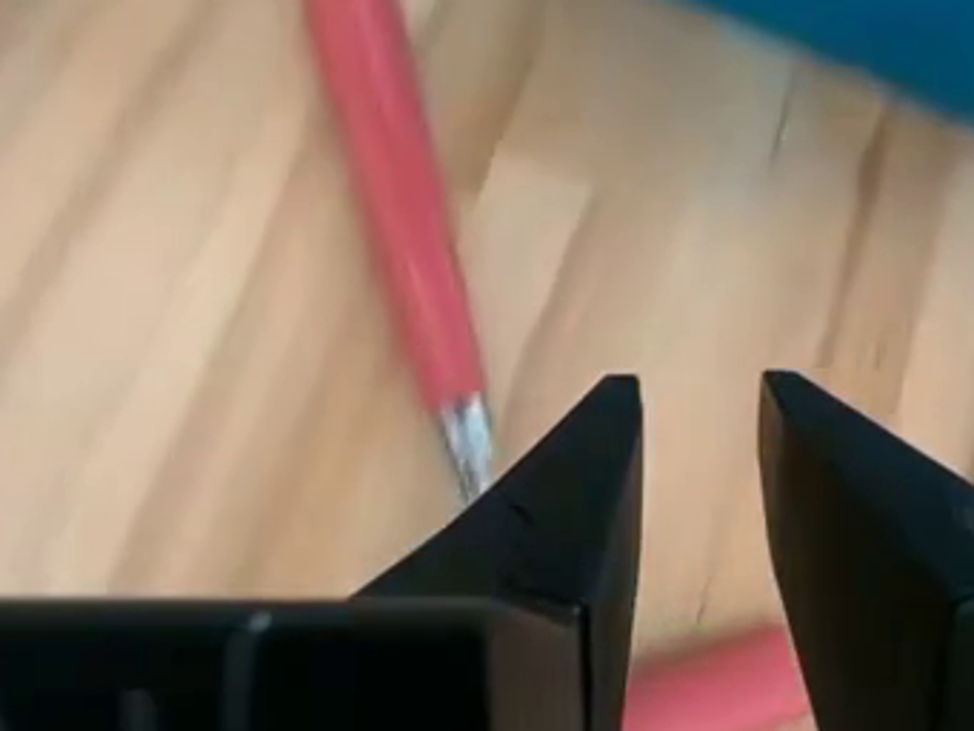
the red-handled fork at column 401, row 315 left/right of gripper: Left
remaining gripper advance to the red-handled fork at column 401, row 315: 72 millimeters
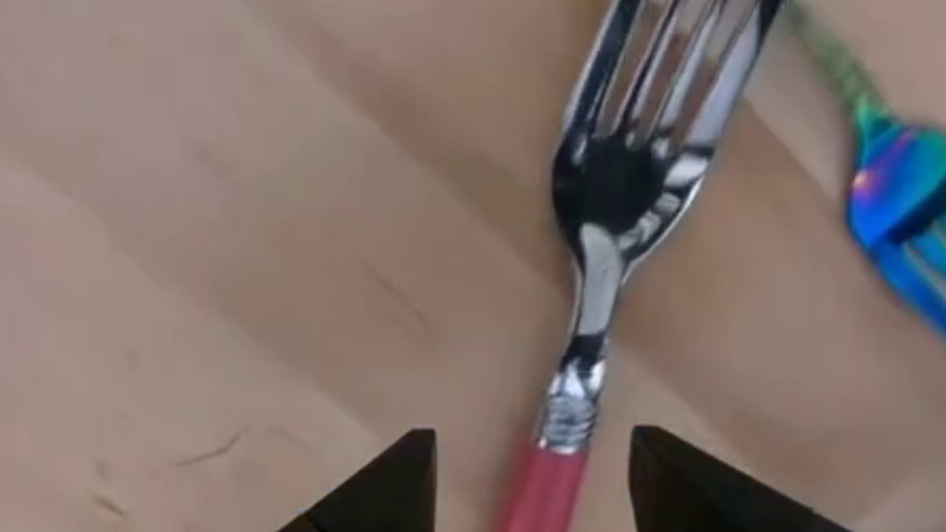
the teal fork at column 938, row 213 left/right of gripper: Right
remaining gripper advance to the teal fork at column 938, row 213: 20 millimeters
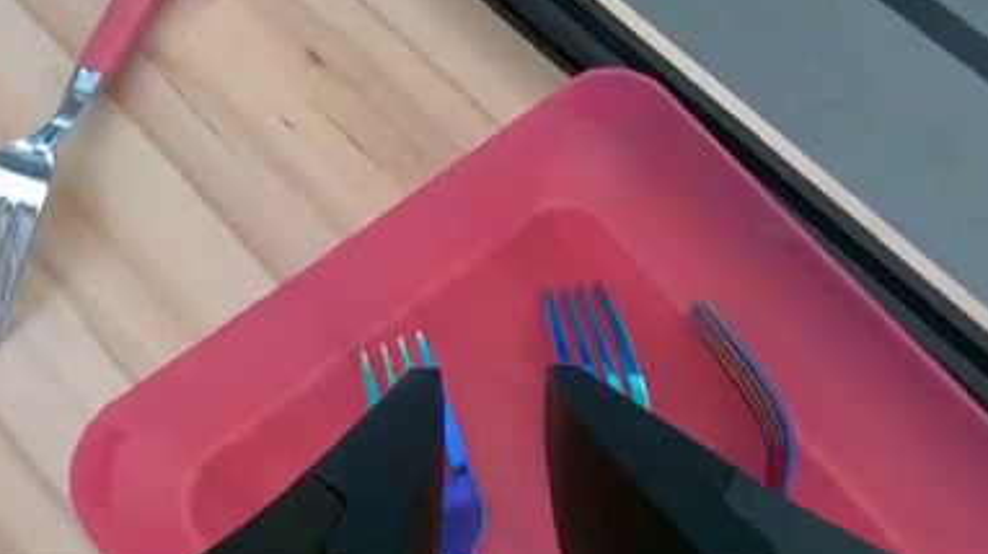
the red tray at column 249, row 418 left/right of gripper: Left
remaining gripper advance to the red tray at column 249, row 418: 132 millimeters
